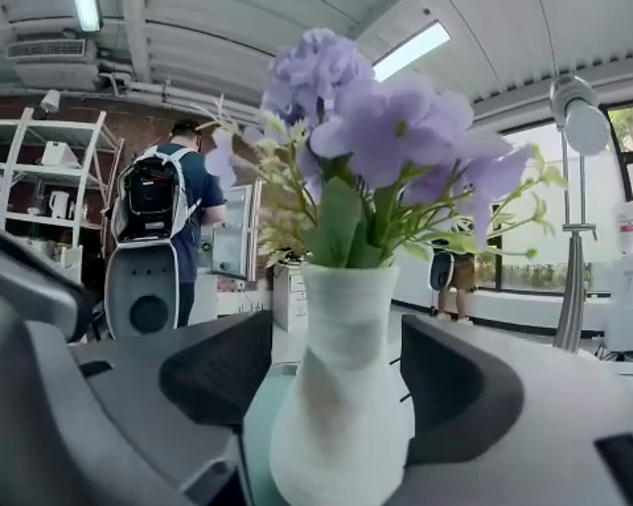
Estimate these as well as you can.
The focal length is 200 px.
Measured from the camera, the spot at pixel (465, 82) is 138cm away.
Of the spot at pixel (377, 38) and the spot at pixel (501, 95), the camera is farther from the spot at pixel (501, 95).
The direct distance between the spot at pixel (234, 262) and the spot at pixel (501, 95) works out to 347cm.
